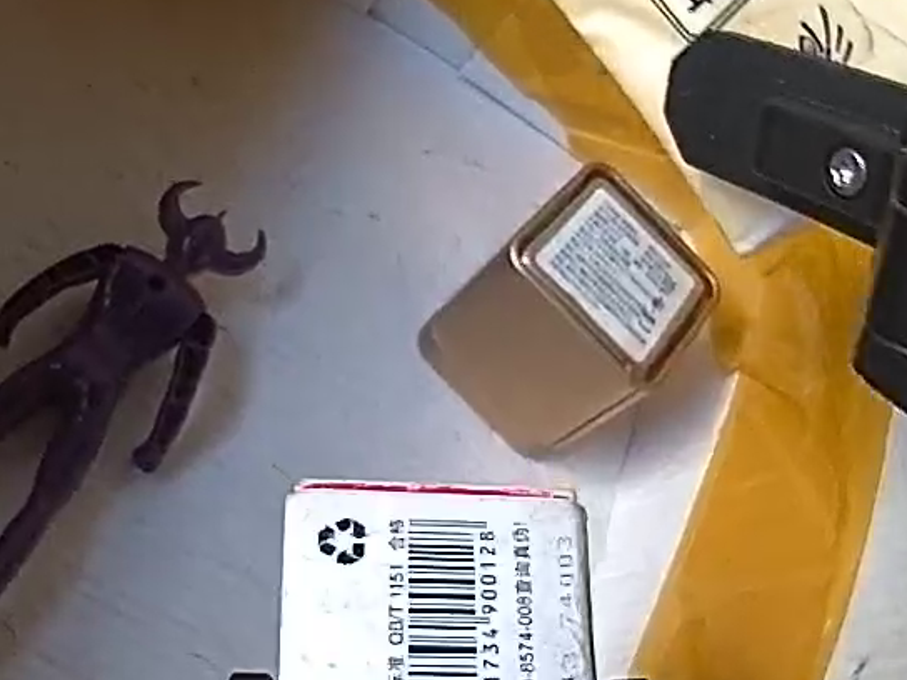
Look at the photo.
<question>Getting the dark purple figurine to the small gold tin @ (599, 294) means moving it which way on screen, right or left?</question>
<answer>Right.</answer>
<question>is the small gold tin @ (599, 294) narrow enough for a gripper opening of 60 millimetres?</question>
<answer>Yep.</answer>
